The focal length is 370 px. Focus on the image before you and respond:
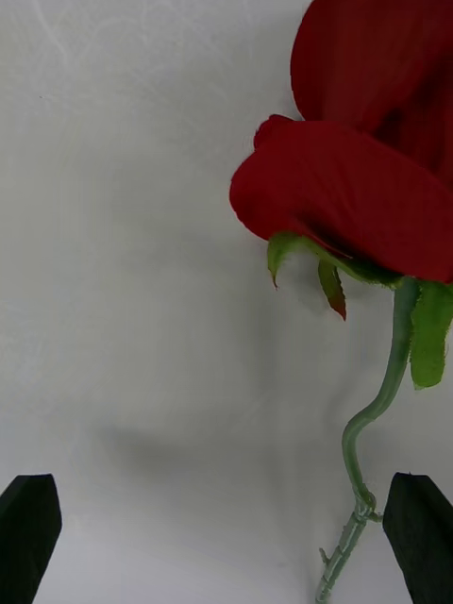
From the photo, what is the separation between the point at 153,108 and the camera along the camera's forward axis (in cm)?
10.5

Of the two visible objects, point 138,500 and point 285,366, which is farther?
point 138,500

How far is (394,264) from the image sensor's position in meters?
0.074

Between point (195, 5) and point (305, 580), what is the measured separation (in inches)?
9.67

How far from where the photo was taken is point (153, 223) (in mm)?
118

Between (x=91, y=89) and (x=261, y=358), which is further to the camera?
(x=261, y=358)

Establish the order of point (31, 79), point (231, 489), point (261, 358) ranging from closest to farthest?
point (31, 79) < point (261, 358) < point (231, 489)

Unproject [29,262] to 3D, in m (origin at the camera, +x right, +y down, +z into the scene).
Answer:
(-0.064, -0.013, 0.122)

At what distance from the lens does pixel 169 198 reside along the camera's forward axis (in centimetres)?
11.5

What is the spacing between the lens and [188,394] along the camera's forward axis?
0.143 metres

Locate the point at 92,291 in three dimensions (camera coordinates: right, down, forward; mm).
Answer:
(-45, -4, 126)

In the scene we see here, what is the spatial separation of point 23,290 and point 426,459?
6.88 inches

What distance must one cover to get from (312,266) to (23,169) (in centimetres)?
9.5

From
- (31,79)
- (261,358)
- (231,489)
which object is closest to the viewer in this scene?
(31,79)

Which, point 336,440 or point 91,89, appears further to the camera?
point 336,440

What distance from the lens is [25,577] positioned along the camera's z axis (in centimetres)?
8.8

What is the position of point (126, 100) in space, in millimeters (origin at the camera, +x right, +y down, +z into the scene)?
(-28, -57, 104)

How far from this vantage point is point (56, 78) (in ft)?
0.334

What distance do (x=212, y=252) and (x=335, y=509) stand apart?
133 mm

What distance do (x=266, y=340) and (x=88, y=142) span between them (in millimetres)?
86

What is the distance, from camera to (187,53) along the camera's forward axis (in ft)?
0.329

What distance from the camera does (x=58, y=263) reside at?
122 mm

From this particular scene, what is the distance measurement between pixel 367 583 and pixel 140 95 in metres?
0.244
